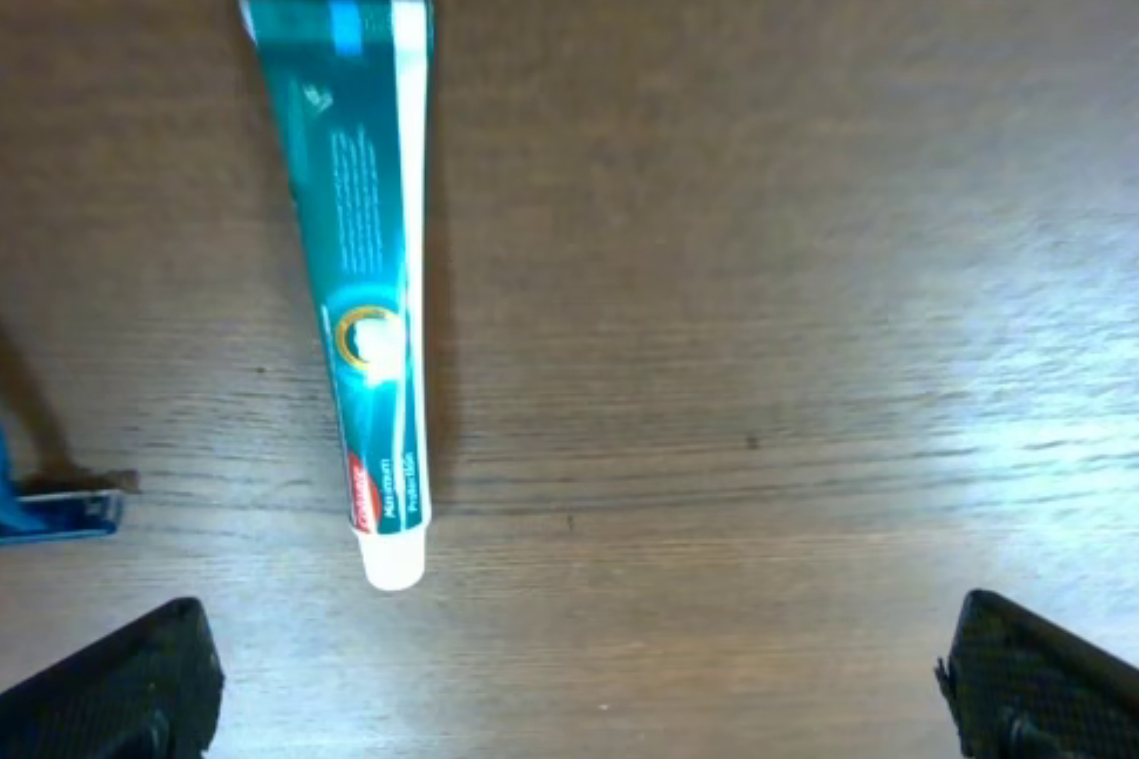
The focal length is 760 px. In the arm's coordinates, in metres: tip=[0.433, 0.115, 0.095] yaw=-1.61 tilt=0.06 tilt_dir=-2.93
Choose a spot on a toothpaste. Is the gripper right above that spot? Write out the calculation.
Toothpaste: at (340, 45)
Going straight down, the gripper lands at: (580, 293)
Error right in the picture ≈ -0.046 m
Error up in the picture ≈ 0.057 m
Picture right, in the arm's axes = (cos(yaw), sin(yaw)) = (cos(-1.61), sin(-1.61)) = (-0.039, -0.999)
Picture up, in the arm's axes = (-sin(yaw), cos(yaw)) = (0.999, -0.039)
Move = error right × picture right + error up × picture up = -0.046 × (-0.039, -0.999) + 0.057 × (0.999, -0.039) = (0.059, 0.044) m
New position = tip + move = (0.433, 0.115) + (0.059, 0.044) = (0.492, 0.159) m
Distance to move = √(0.059² + 0.044²) = 0.074 m
Lined up (within 0.02 m)? 0.074 ≥ 0.02, so no
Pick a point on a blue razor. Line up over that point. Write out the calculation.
Blue razor: at (12, 518)
Going straight down, the gripper lands at: (580, 293)
Error right in the picture ≈ -0.149 m
Error up in the picture ≈ -0.057 m
Picture right, in the arm's axes = (cos(yaw), sin(yaw)) = (cos(-1.61), sin(-1.61)) = (-0.039, -0.999)
Picture up, in the arm's axes = (-sin(yaw), cos(yaw)) = (0.999, -0.039)
Move = error right × picture right + error up × picture up = -0.149 × (-0.039, -0.999) + (-0.057) × (0.999, -0.039) = (-0.051, 0.151) m
New position = tip + move = (0.433, 0.115) + (-0.051, 0.151) = (0.382, 0.266) m
Distance to move = √((-0.051)² + 0.151²) = 0.159 m
Lined up before moving (within 0.02 m)? 0.159 ≥ 0.02, so no
